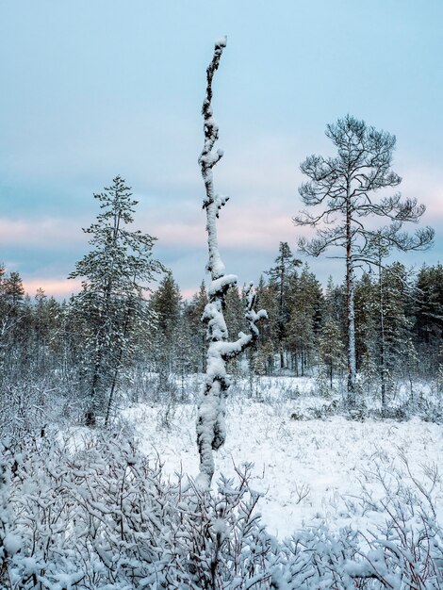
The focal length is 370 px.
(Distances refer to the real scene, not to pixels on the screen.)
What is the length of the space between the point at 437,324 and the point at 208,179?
45.4 m

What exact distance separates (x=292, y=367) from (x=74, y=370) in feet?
132

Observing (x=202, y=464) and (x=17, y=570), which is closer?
(x=17, y=570)

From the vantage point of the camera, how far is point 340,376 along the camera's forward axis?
33.0 meters

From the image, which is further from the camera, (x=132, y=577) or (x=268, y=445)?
(x=268, y=445)

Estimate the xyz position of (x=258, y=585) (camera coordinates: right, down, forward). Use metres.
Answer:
(0.25, 1.93, 2.43)

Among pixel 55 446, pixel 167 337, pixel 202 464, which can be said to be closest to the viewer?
pixel 202 464

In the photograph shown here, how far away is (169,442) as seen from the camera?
457 inches

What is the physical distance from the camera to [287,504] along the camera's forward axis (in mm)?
7156

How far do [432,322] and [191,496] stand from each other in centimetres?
4747

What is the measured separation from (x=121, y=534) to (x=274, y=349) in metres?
46.7

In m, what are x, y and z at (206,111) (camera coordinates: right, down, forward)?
(-0.20, -2.53, 5.05)

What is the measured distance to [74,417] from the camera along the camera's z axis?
13938 millimetres

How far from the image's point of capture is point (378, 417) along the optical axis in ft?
47.2

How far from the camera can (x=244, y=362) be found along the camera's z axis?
2020 inches

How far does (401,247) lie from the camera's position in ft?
52.3

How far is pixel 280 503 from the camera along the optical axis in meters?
7.20

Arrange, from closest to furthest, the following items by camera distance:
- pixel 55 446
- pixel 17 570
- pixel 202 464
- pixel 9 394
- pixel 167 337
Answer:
pixel 17 570
pixel 202 464
pixel 55 446
pixel 9 394
pixel 167 337

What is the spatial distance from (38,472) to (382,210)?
16.3 metres

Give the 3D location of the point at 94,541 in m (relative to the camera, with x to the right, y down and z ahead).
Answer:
(-0.89, 1.74, 2.58)

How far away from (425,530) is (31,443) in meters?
5.98

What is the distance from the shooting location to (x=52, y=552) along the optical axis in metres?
3.04

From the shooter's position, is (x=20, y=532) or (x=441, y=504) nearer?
(x=20, y=532)
